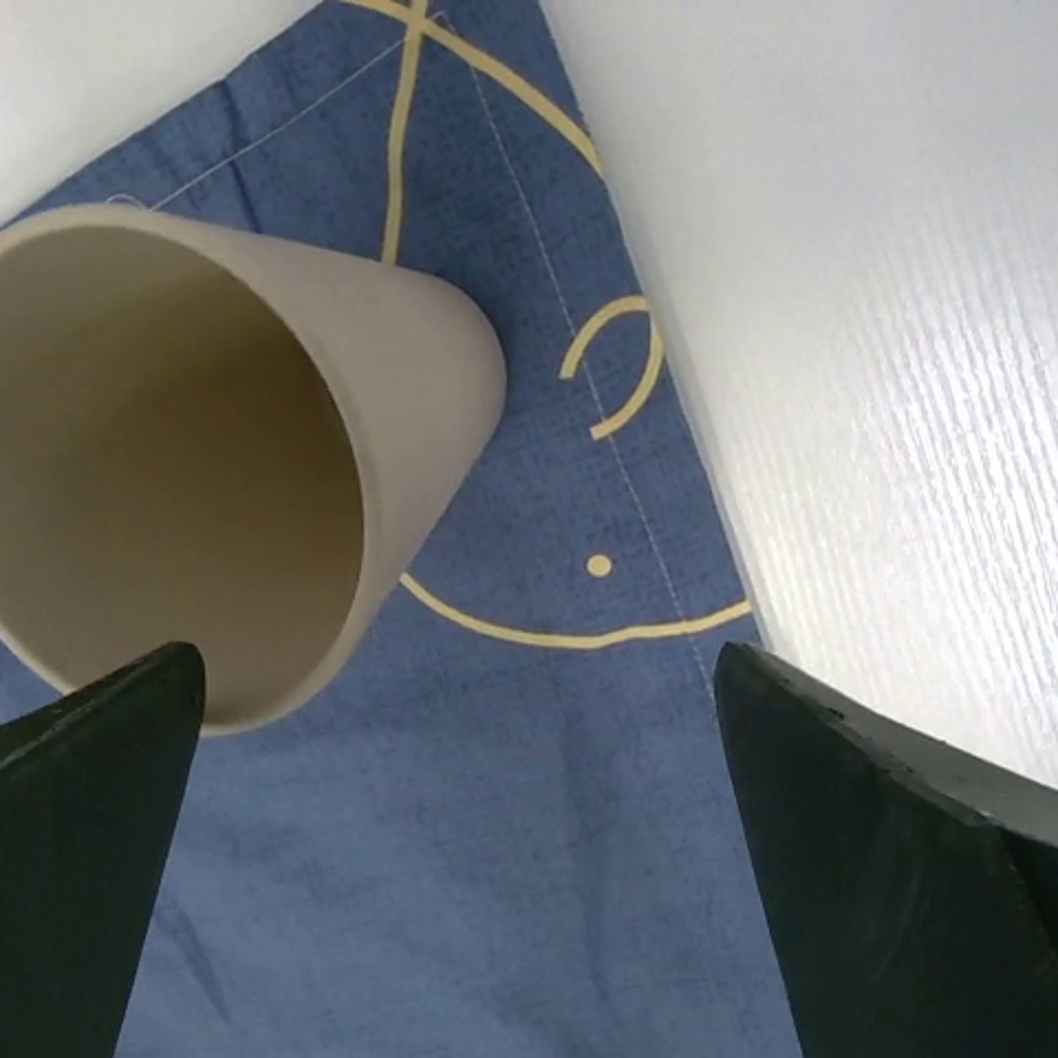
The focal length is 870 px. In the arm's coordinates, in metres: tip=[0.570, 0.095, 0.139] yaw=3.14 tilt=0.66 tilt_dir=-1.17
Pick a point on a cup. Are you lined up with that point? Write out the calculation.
Cup: pixel (192, 441)
Where the gripper would land if it went straight down: (570, 512)
Gap right in the picture: about -0.074 m
Gap up in the picture: about 0.027 m
Picture right, in the arm's axes = (cos(yaw), sin(yaw)) = (cos(3.14), sin(3.14)) = (-1.000, 0.002)
Picture up, in the arm's axes = (-sin(yaw), cos(yaw)) = (-0.002, -1.000)
Move = gap right * picture right + gap up * picture up = -0.074 * (-1.000, 0.002) + 0.027 * (-0.002, -1.000) = (0.074, -0.027) m
Goal = tip + move = (0.570, 0.095) + (0.074, -0.027) = (0.644, 0.068) m
Length of the move = sqrt(0.074^2 + (-0.027)^2) = 0.079 m
Lined up (within 0.02 m)? 0.079 >= 0.02, so no
